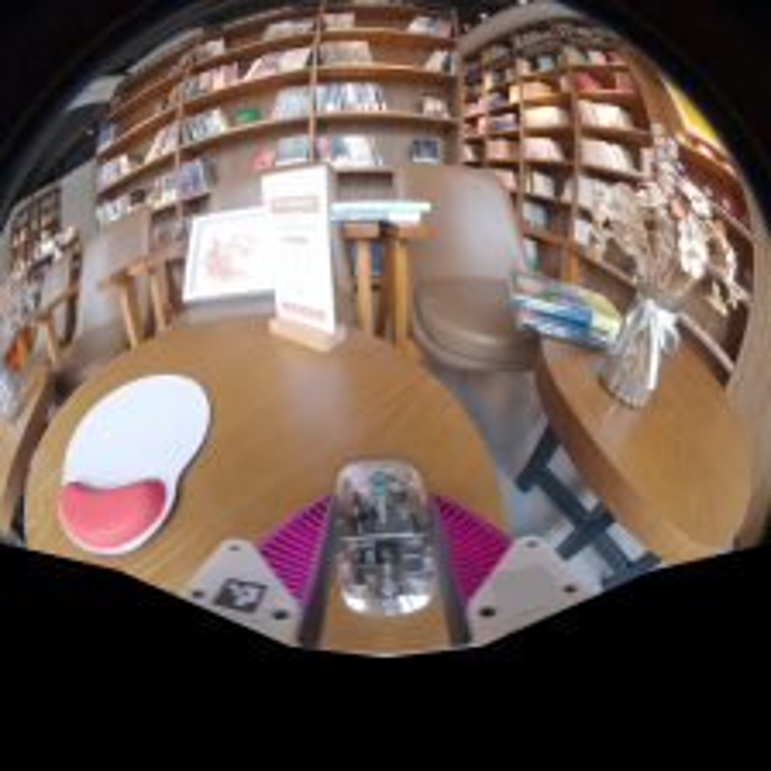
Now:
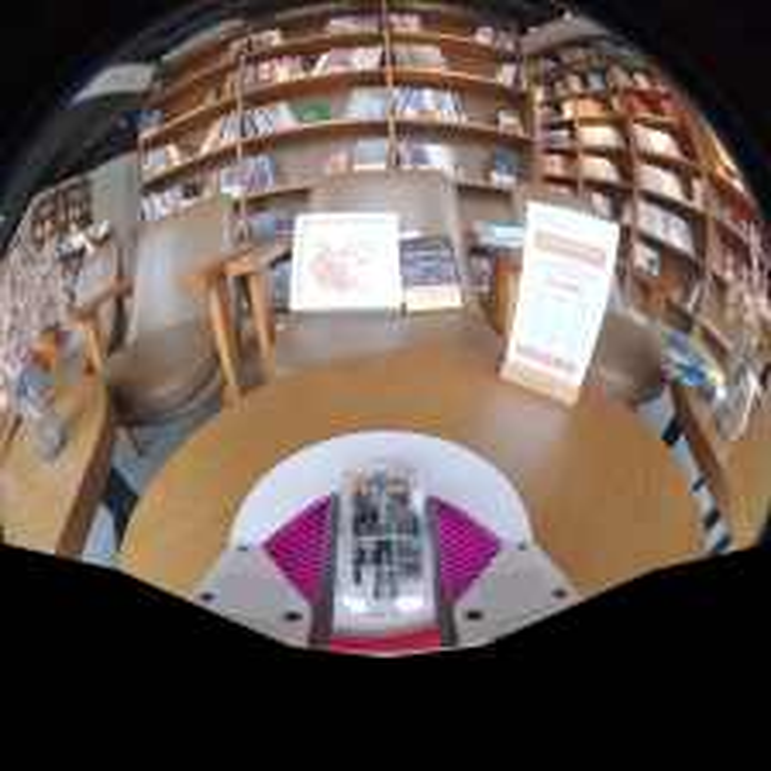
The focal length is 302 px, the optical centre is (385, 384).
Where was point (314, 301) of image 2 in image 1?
[204, 290]
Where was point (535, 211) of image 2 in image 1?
[267, 182]
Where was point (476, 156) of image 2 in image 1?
[401, 143]
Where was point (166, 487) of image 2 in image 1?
[59, 419]
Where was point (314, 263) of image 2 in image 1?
[206, 257]
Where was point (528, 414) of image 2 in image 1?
[271, 361]
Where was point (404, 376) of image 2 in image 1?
[199, 339]
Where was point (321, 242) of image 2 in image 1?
[213, 239]
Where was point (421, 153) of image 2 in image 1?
[340, 145]
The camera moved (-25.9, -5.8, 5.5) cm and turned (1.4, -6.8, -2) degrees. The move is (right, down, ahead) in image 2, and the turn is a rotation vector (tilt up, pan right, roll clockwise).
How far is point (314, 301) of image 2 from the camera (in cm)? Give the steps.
Same point in image 1: (204, 290)
Lens distortion: too large to triangulate
Depth by eye ≈ 78.6 cm
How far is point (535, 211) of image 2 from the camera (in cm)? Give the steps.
Same point in image 1: (267, 182)
Lens distortion: too large to triangulate
Depth by eye ≈ 25.3 cm
